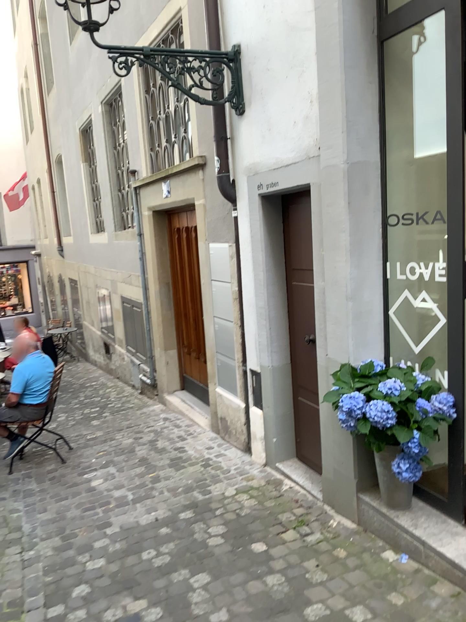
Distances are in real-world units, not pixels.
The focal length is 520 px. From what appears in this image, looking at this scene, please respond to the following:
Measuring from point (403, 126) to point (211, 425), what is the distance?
3101mm

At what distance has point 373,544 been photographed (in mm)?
2637

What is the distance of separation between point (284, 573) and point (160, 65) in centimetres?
305

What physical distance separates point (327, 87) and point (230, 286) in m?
1.74

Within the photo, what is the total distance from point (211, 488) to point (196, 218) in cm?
230

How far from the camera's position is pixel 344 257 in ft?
8.75

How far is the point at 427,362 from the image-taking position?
255cm

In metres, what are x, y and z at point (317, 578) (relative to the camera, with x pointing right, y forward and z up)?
(0.39, 2.42, -1.26)

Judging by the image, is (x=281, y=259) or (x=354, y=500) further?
(x=281, y=259)

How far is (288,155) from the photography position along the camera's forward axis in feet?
9.97

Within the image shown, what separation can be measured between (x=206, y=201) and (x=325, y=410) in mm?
2164

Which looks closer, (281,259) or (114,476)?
(281,259)

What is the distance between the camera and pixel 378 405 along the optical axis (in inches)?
95.4

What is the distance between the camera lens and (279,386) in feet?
12.0

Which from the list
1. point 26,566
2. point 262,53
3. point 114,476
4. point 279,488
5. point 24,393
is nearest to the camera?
point 26,566

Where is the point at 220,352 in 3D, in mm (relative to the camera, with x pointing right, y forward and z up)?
(-111, 4379, -366)

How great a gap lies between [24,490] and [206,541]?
1870 mm

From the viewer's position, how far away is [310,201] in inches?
115

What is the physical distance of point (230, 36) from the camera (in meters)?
3.47

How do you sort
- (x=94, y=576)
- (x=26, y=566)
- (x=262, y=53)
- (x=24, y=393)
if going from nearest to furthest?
1. (x=94, y=576)
2. (x=26, y=566)
3. (x=262, y=53)
4. (x=24, y=393)

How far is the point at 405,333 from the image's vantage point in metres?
2.98

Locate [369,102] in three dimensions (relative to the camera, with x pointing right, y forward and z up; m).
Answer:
(0.68, 2.61, 1.05)

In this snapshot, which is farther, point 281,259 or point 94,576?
point 281,259
